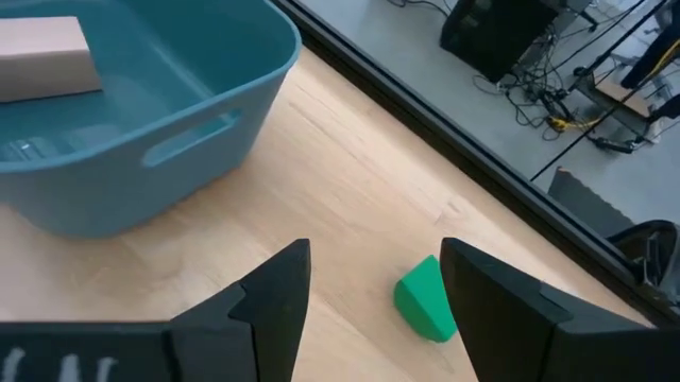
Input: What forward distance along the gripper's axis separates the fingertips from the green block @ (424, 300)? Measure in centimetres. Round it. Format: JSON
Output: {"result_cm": 5}
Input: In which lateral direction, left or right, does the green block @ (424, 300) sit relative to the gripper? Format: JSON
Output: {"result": "right"}
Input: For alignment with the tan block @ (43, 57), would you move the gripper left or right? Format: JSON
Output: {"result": "left"}
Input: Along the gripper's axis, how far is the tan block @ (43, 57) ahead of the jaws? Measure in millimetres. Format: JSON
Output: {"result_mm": 91}
